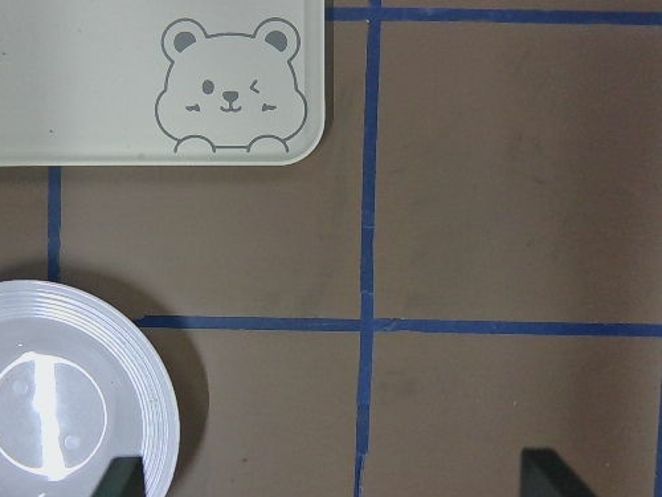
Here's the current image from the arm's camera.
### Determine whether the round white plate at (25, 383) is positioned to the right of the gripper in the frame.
No

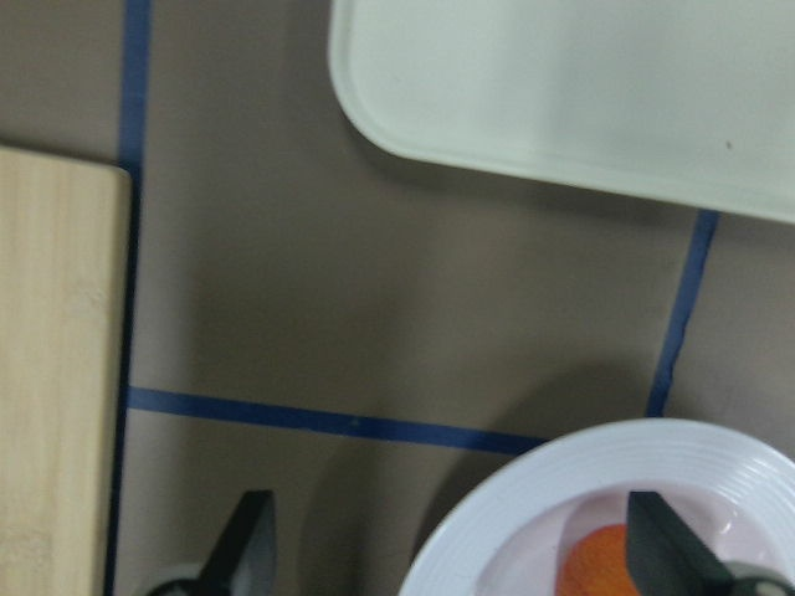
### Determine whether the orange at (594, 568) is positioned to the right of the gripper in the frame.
Yes

